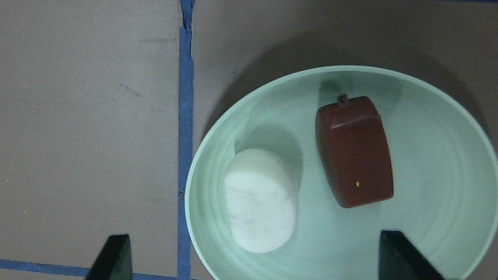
<question>from the fingertips, is the plate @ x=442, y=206 under 42 cm away
True or false?</question>
<answer>True</answer>
